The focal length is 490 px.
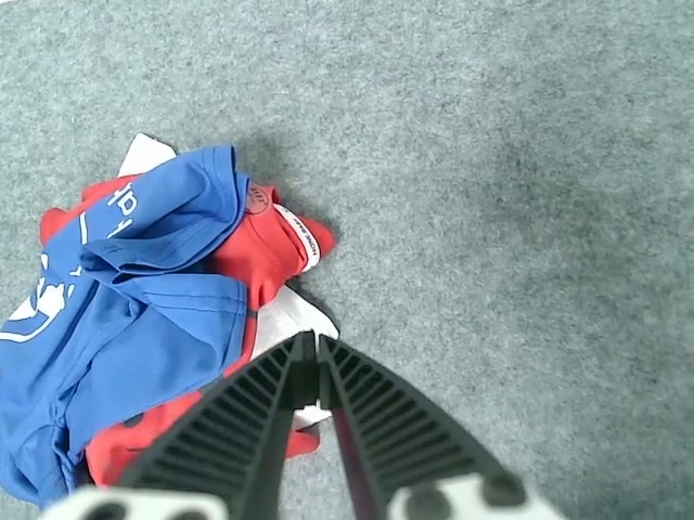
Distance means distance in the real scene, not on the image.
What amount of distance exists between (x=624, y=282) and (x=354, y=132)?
18.5cm

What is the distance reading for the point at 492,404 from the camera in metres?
0.280

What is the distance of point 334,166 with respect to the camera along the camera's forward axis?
326mm

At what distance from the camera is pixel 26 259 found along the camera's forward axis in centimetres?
38.3

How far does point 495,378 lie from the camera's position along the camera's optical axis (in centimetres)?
28.1

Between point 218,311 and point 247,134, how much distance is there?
0.156m

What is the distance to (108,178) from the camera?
373 millimetres

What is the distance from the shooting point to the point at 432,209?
305mm

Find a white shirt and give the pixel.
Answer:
(300, 322)

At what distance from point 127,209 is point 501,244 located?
0.227 m

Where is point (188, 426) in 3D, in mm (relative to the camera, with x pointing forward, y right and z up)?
(90, -29, -30)

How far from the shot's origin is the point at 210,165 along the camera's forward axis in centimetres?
27.6

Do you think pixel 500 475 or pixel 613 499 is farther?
pixel 613 499

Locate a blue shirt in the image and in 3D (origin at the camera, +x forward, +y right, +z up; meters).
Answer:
(141, 314), at (0.274, -0.113, -0.030)

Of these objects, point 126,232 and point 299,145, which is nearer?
point 126,232

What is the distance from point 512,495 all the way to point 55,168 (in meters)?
0.419

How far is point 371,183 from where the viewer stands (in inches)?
12.50

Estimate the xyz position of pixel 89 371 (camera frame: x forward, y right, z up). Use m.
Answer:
(0.276, -0.144, -0.062)

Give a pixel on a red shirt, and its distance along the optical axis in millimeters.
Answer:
(265, 244), 272 millimeters

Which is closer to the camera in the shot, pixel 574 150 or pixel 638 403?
pixel 638 403
